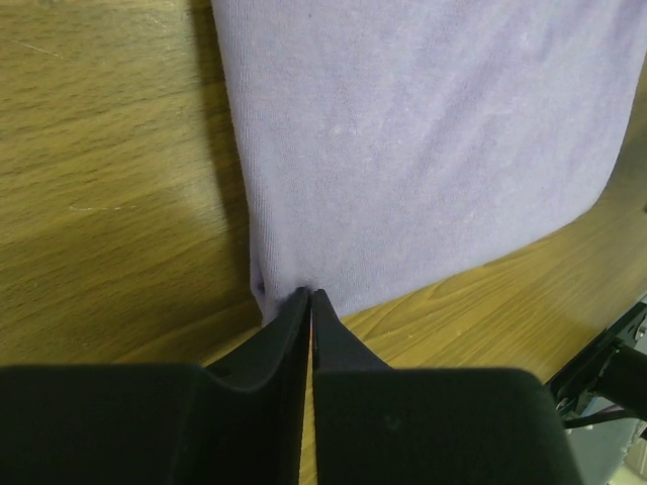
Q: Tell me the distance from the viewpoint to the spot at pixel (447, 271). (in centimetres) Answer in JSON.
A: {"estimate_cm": 20.5}
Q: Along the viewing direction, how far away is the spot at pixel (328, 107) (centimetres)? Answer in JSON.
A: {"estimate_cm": 13.1}
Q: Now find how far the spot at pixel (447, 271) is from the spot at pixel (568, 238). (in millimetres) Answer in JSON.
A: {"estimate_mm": 148}
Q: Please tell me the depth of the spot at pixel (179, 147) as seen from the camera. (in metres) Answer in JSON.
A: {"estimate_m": 0.111}
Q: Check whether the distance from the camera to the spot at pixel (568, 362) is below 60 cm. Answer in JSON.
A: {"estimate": true}
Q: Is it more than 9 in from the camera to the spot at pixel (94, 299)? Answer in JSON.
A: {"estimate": false}
